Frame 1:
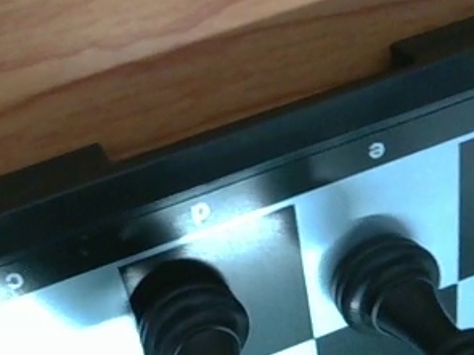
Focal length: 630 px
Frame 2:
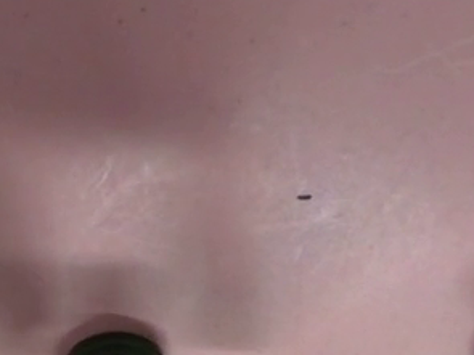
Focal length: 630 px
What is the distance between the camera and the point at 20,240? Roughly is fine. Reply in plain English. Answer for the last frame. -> Looking through the camera, the point at 20,240 is about 8 cm away.
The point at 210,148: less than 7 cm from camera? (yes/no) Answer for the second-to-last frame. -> No
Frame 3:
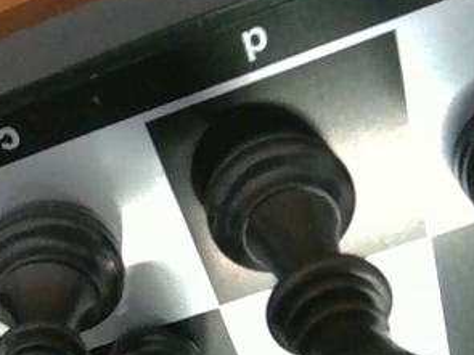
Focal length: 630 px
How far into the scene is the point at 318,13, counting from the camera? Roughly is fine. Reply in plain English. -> The distance from the camera to the point at 318,13 is 7 cm.
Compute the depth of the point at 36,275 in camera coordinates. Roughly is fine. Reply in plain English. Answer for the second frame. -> The point at 36,275 appears at a camera distance of 9 cm.
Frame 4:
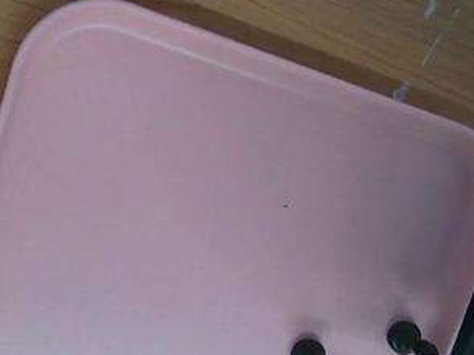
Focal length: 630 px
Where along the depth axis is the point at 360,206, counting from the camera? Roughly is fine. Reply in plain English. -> The distance between the camera and the point at 360,206 comes out to 29 cm.
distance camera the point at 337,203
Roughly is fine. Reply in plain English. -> The point at 337,203 has a depth from the camera of 28 cm.
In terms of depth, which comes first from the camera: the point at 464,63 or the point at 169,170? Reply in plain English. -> Comparing the point at 464,63 with the point at 169,170, the nearer to the camera is the point at 169,170.
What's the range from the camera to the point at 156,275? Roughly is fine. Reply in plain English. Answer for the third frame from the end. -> Measured from the camera, the point at 156,275 is 9 cm away.
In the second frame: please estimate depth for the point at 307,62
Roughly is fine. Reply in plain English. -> Along the camera's viewing axis, the point at 307,62 is 8 cm out.
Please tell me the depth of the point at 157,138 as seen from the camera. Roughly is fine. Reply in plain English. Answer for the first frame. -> The point at 157,138 sits 11 cm from the camera.
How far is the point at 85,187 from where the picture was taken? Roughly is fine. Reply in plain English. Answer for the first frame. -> The point at 85,187 has a depth from the camera of 9 cm.
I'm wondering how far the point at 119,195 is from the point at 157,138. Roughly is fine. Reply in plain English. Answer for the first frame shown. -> Between the point at 157,138 and the point at 119,195, the distance is 2 cm.
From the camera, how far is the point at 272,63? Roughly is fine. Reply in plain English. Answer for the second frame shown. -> Judging by eye, the point at 272,63 is 8 cm from the camera.
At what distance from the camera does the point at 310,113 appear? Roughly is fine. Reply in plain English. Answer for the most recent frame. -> The scene depth at the point at 310,113 is 27 cm.
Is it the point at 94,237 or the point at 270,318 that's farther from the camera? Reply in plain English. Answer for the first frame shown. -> Comparing the point at 94,237 with the point at 270,318, the object at greater depth is the point at 270,318.
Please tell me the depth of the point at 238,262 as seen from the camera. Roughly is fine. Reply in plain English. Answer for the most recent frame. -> The point at 238,262 sits 27 cm from the camera.
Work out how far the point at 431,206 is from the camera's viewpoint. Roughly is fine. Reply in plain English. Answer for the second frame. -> The point at 431,206 lies at roughly 9 cm from the camera.
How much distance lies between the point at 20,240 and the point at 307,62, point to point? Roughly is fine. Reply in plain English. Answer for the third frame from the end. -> The real-world distance between the point at 20,240 and the point at 307,62 is approximately 4 cm.
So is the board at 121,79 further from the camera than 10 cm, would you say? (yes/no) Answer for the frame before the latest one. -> No
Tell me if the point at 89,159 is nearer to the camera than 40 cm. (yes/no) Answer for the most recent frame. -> Yes
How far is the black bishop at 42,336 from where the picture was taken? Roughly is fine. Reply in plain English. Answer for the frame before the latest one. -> Along the camera's viewing axis, the black bishop at 42,336 is 6 cm out.
